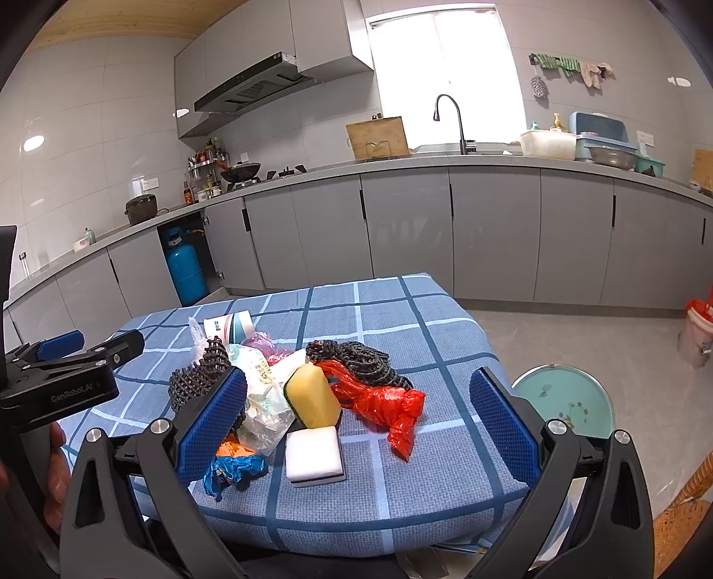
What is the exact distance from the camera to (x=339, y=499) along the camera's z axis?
0.666ft

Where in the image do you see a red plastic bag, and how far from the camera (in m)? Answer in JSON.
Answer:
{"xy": [388, 405], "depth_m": 0.256}

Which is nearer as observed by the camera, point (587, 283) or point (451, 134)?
point (587, 283)

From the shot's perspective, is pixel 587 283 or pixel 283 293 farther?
pixel 587 283

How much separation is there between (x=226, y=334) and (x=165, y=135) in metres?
2.471

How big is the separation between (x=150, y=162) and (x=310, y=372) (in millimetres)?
2510

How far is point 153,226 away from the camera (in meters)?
1.387

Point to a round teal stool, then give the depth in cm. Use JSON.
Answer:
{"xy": [566, 401], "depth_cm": 40.0}

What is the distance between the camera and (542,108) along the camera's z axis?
3.654 ft

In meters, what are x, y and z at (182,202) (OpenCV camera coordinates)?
(-1.594, -0.820, 2.042)

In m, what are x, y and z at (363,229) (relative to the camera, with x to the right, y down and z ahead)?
(0.033, -0.325, 1.380)

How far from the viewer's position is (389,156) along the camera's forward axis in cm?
154.9

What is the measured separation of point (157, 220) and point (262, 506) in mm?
1836

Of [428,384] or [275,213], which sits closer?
[428,384]

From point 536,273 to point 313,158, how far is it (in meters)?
1.687

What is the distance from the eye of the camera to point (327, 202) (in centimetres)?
139.1

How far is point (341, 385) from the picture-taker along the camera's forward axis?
0.296 metres

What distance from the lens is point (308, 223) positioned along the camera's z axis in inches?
58.72

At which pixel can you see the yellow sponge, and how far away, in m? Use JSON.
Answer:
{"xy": [312, 397], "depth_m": 0.262}

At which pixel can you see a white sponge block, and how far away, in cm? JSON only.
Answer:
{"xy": [314, 454], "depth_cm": 22.9}

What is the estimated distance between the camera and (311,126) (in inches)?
69.50
